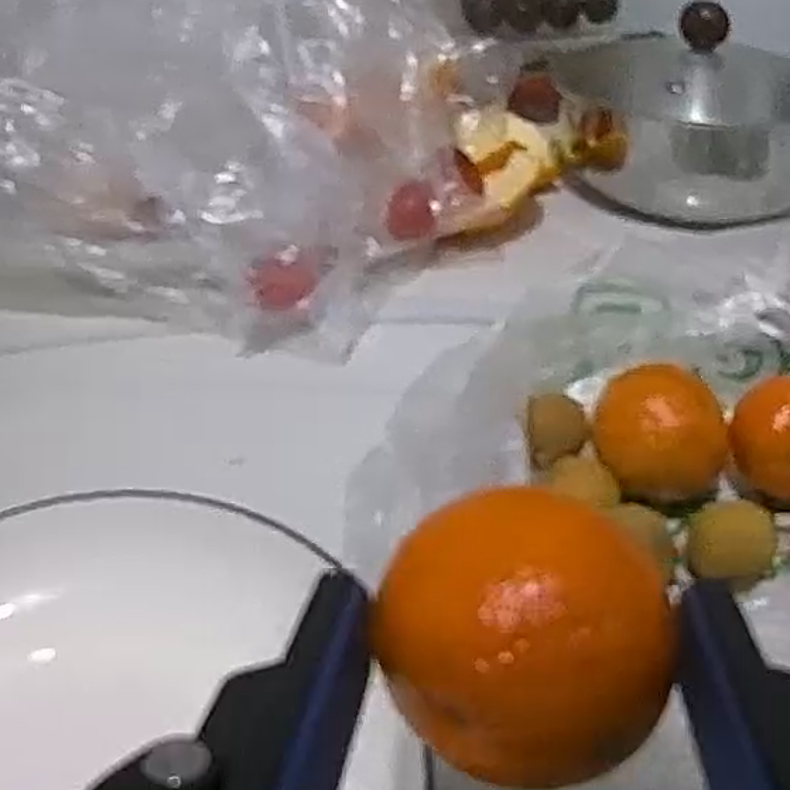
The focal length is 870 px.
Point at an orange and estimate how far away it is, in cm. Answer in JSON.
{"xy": [525, 635], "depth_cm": 10.5}
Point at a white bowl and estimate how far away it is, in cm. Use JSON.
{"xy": [16, 674], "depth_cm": 20.6}
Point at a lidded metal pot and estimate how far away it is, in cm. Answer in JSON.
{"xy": [701, 137], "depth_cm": 41.3}
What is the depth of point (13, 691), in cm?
20.1
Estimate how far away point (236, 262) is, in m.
0.35
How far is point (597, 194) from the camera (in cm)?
48.1
